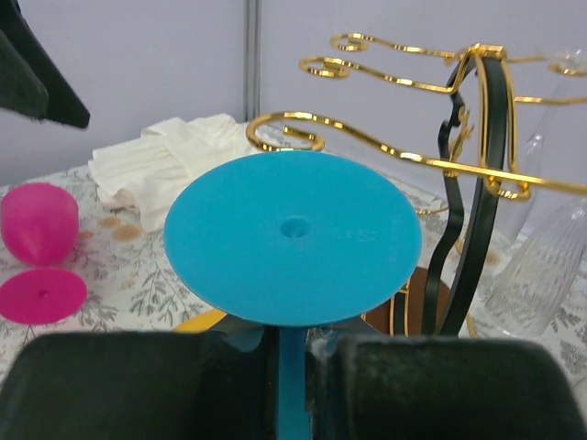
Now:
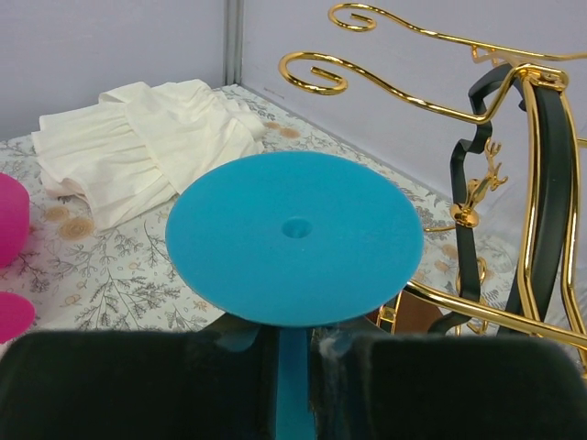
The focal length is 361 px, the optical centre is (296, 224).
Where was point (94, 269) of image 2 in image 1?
[144, 262]
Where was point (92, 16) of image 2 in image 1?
[137, 67]
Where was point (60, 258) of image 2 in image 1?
[116, 255]
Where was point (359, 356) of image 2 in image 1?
on the gripper
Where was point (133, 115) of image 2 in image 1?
[171, 143]
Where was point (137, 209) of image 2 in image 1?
hidden
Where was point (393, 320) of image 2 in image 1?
[404, 290]
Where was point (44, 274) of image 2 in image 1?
[103, 266]
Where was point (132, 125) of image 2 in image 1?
[171, 150]
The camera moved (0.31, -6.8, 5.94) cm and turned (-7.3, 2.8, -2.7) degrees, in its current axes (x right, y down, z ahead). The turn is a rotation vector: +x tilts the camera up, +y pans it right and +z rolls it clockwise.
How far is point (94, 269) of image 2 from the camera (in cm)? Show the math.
In image 1: (144, 262)
Lens distortion: small
Without the rotation = (144, 262) rotated by (7.3, -2.8, 2.7) degrees = (123, 208)
Shift in y = 208 - 269 = -61 px
Pixels from centre = 208 - 224 = -16 px
Depth = (focal length · move down - pixels from centre · move ahead) / shift = (361 · (-6.8) - (-16) · 5.94) / (-61) = (-2454.8 - (-95.04)) / (-61) = -2359.76 / (-61) = 38.7 cm
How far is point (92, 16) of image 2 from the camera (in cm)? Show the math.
In image 1: (137, 67)
Lens distortion: small
Without the rotation = (137, 67) rotated by (7.3, -2.8, 2.7) degrees = (113, -5)
Shift in x = 113 - 92 = 21 px
Pixels from centre = 113 - 296 = -183 px
Depth = (focal length · move right - pixels from centre · move ahead) / shift = (361 · 0.31 - (-183) · 5.94) / 21 = (111.91 - (-1087.02)) / 21 = 1198.93 / 21 = 57.1 cm
